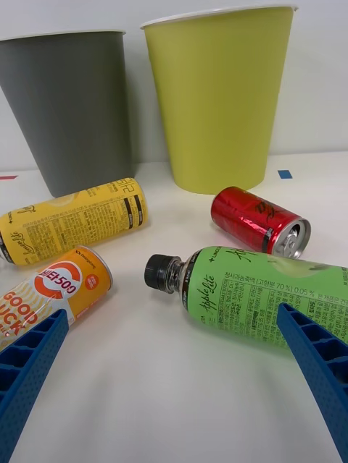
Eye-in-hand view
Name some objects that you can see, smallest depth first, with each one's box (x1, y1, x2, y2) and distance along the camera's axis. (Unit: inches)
green plastic bottle: [145, 247, 348, 347]; 7.5 in
orange can: [0, 246, 112, 351]; 9.1 in
red can: [211, 187, 311, 258]; 10.8 in
yellow can: [0, 178, 148, 265]; 11.8 in
yellow-green trash bin: [141, 4, 297, 194]; 13.3 in
dark gray trash bin: [0, 31, 133, 197]; 14.8 in

